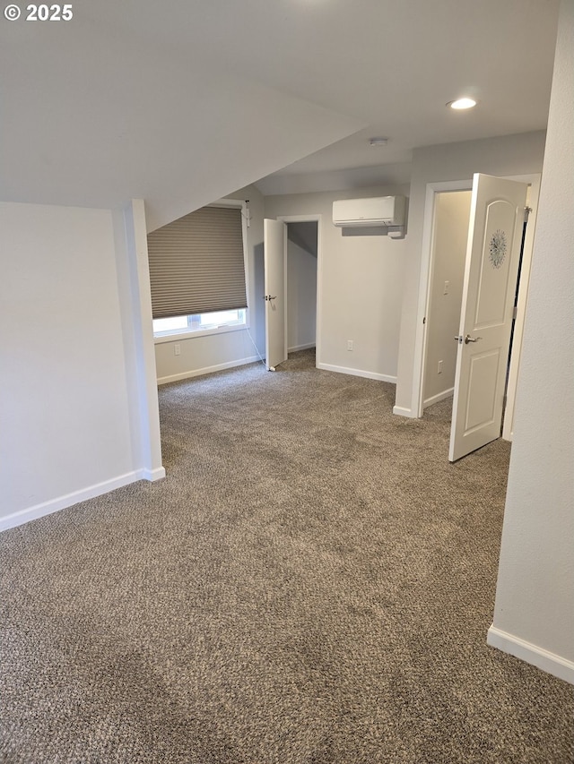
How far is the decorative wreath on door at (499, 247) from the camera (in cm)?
345.1
